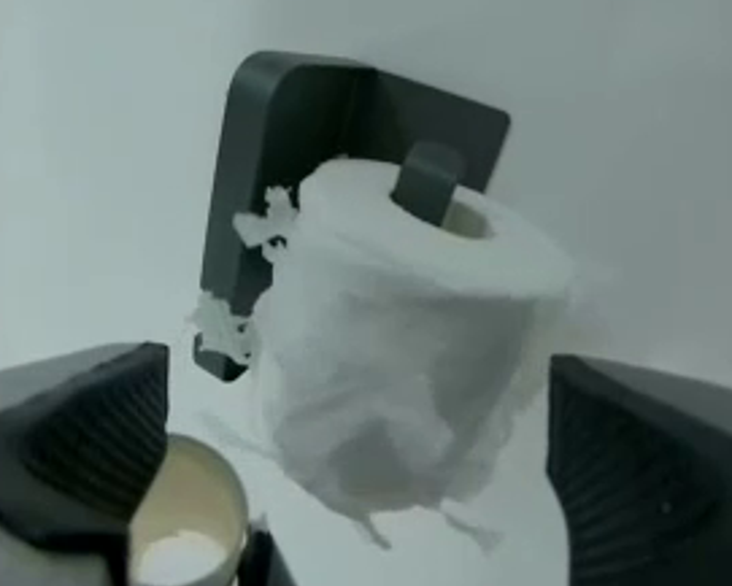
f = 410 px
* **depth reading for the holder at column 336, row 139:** 21.8 cm
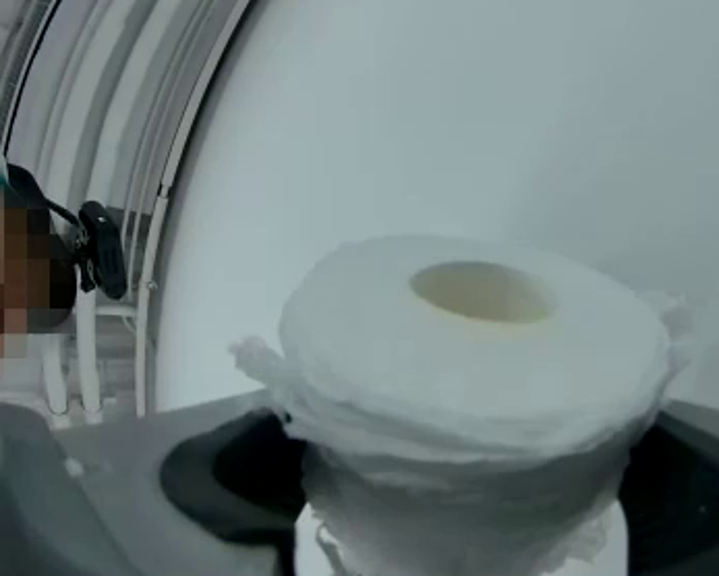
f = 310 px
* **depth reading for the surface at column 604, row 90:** 21.2 cm
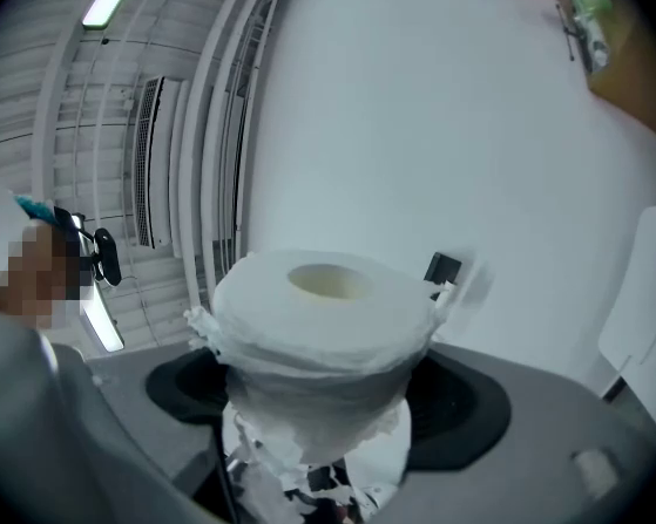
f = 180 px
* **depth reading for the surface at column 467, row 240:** 54.0 cm
